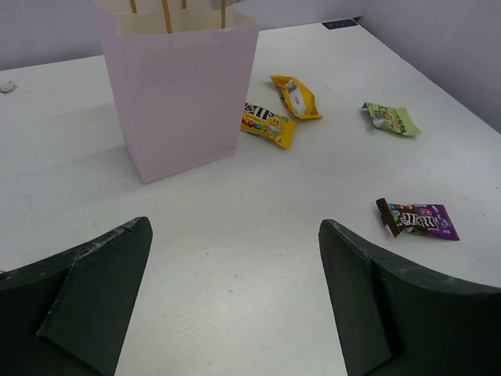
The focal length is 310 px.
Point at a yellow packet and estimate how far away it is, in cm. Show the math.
Location: (296, 97)
Edge pixels: (286, 106), (306, 86)
Span in pixels = √((306 - 286)² + (106 - 86)²) = 28 px
Real span ≈ 5.2 cm
Depth = focal length × real span / span in pixels = 310 × 5.2 / 28 = 57.6 cm
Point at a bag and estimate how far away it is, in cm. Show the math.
Location: (180, 82)
Edge pixels: (113, 93), (251, 68)
Span in pixels = √((251 - 113)² + (93 - 68)²) = 140 px
Real span ≈ 16.2 cm
Depth = focal length × real span / span in pixels = 310 × 16.2 / 140 = 35.9 cm
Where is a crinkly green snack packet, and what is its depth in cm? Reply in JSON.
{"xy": [390, 119], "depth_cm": 58.3}
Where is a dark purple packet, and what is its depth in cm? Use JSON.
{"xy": [416, 218], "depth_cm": 44.9}
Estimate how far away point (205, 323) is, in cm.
34.3
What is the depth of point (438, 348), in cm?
6.1
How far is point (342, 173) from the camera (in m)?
0.51
